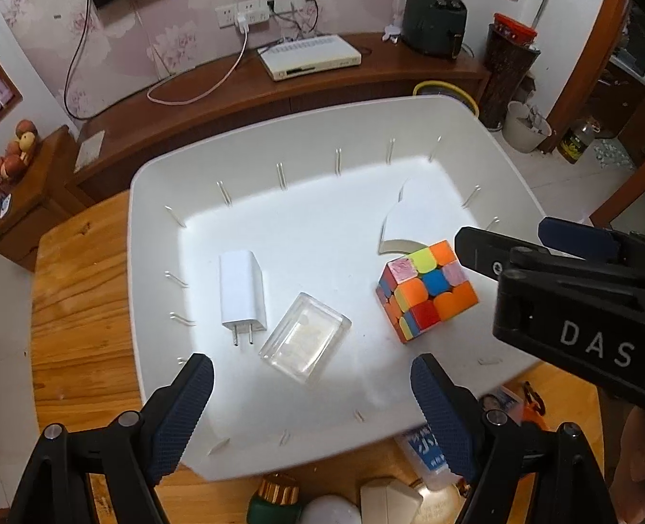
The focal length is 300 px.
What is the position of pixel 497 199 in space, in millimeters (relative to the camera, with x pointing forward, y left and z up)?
(232, -161, 59)

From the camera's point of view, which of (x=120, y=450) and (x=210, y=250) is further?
(x=210, y=250)

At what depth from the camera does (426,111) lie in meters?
0.25

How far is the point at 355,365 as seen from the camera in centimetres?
22.4

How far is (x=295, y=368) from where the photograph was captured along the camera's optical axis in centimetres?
22.2

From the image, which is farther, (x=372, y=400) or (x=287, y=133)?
(x=287, y=133)

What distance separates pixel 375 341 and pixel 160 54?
1.25 m

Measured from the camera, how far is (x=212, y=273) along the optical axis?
256 millimetres

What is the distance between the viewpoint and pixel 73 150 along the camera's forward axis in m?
0.78

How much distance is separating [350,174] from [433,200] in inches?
3.54

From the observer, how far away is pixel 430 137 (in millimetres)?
281

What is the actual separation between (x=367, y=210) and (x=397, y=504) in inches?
10.09

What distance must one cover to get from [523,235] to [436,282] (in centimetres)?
10.3

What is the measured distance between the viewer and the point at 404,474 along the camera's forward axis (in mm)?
187

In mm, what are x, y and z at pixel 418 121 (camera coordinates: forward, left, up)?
(261, -97, 141)

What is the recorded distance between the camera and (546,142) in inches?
44.97

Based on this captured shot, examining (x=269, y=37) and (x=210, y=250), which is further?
(x=269, y=37)

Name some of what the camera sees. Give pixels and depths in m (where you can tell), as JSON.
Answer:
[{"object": "beige box", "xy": [387, 510], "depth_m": 0.151}, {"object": "white round lid", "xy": [332, 521], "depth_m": 0.154}, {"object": "white bin", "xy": [155, 228], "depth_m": 0.221}, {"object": "colourful puzzle cube", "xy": [426, 291], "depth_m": 0.193}, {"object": "clear plastic box", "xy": [305, 337]}, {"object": "green bottle", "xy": [274, 510], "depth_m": 0.148}]
